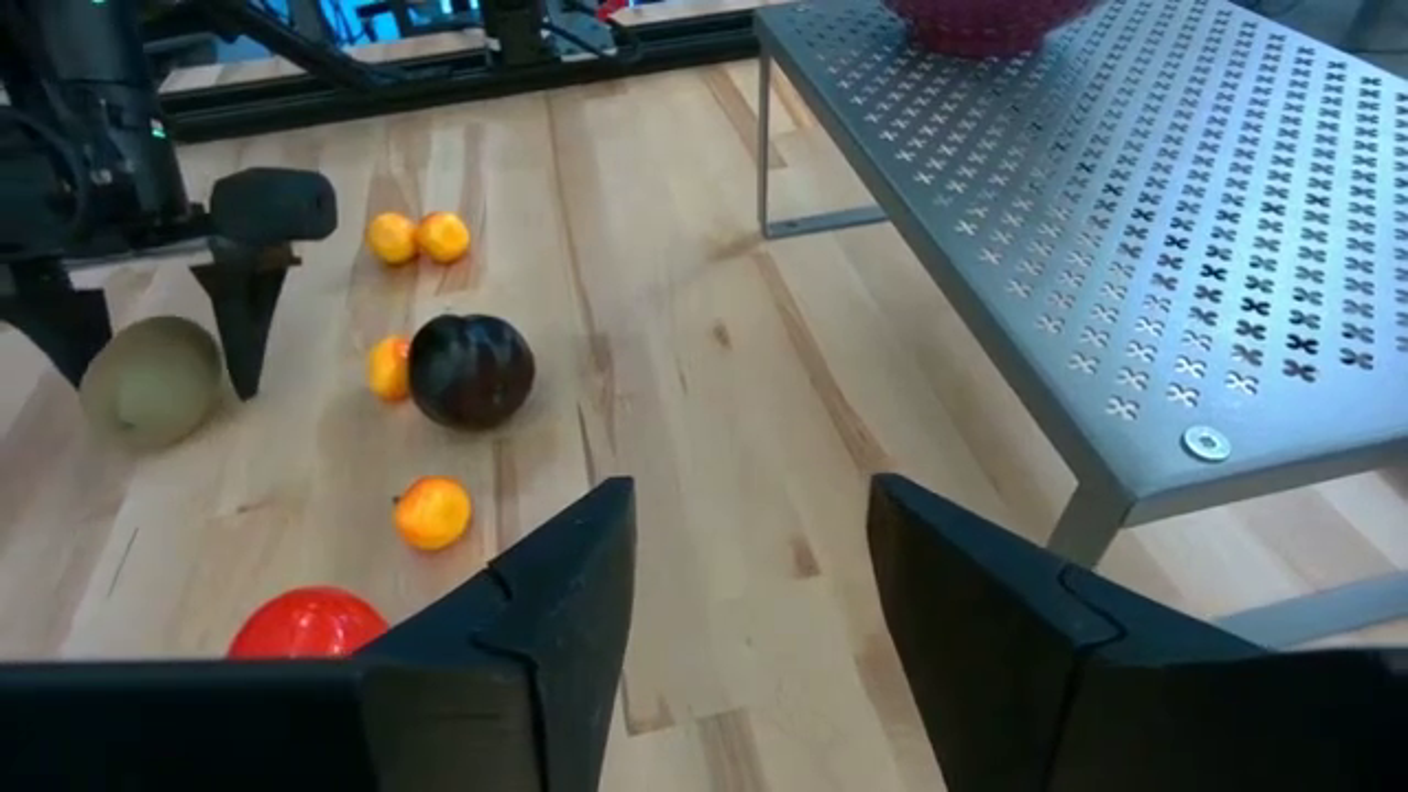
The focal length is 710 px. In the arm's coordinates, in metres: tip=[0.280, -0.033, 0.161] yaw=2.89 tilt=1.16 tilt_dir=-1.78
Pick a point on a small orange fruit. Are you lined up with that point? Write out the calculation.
Small orange fruit: pixel (432, 507)
Where the gripper would land if it went straight down: below the image
Error right in the image ≈ -0.140 m
Error up in the image ≈ 0.118 m
Image right, in the arm's axes = (cos(yaw), sin(yaw)) = (cos(2.89), sin(2.89)) = (-0.969, 0.249)
Image up, in the arm's axes = (-sin(yaw), cos(yaw)) = (-0.249, -0.969)
Move = error right × image right + error up × image up = -0.140 × (-0.969, 0.249) + 0.118 × (-0.249, -0.969) = (0.106, -0.149) m
Goal = tip + move = (0.280, -0.033) + (0.106, -0.149) = (0.386, -0.182) m
Distance to move = √(0.106² + (-0.149)²) = 0.183 m
Lined up (within 0.02 m)? 0.183 ≥ 0.02, so no
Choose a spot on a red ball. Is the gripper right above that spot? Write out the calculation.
Red ball: pixel (315, 623)
Where the gripper would land if it went straight down: below the image
Error right in the image ≈ -0.159 m
Error up in the image ≈ 0.055 m
Image right, in the arm's axes = (cos(yaw), sin(yaw)) = (cos(2.89), sin(2.89)) = (-0.969, 0.249)
Image up, in the arm's axes = (-sin(yaw), cos(yaw)) = (-0.249, -0.969)
Move = error right × image right + error up × image up = -0.159 × (-0.969, 0.249) + 0.055 × (-0.249, -0.969) = (0.140, -0.093) m
Goal = tip + move = (0.280, -0.033) + (0.140, -0.093) = (0.420, -0.126) m
Distance to move = √(0.140² + (-0.093)²) = 0.168 m
Lined up (within 0.02 m)? 0.168 ≥ 0.02, so no
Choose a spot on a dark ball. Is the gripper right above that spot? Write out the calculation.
Dark ball: pixel (471, 355)
Where the gripper would land if it went straight down: below the image
Error right in the image ≈ -0.129 m
Error up in the image ≈ 0.183 m
Image right, in the arm's axes = (cos(yaw), sin(yaw)) = (cos(2.89), sin(2.89)) = (-0.969, 0.249)
Image up, in the arm's axes = (-sin(yaw), cos(yaw)) = (-0.249, -0.969)
Move = error right × image right + error up × image up = -0.129 × (-0.969, 0.249) + 0.183 × (-0.249, -0.969) = (0.079, -0.209) m
Goal = tip + move = (0.280, -0.033) + (0.079, -0.209) = (0.359, -0.242) m
Distance to move = √(0.079² + (-0.209)²) = 0.223 m
Lined up (within 0.02 m)? 0.223 ≥ 0.02, so no
